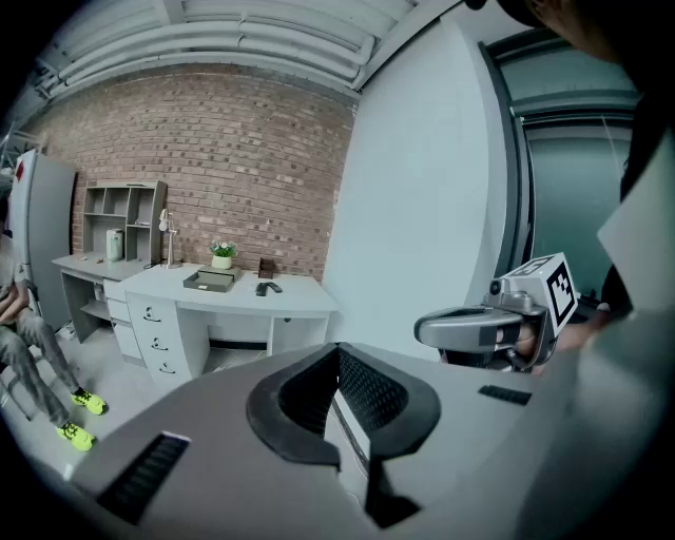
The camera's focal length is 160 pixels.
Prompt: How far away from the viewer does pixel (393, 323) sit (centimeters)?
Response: Pixel (393, 323) has a depth from the camera of 69.2 centimeters.

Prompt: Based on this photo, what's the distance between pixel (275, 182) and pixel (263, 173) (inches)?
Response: Going straight from pixel (275, 182) to pixel (263, 173) covers 4.9 inches.

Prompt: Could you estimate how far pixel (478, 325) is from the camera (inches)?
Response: The distance from the camera to pixel (478, 325) is 4.2 inches.

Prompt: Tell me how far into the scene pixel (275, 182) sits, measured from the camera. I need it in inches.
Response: The z-distance from the camera to pixel (275, 182) is 43.7 inches.

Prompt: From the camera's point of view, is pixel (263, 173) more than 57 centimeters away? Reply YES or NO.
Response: YES

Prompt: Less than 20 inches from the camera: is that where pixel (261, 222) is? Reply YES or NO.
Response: NO

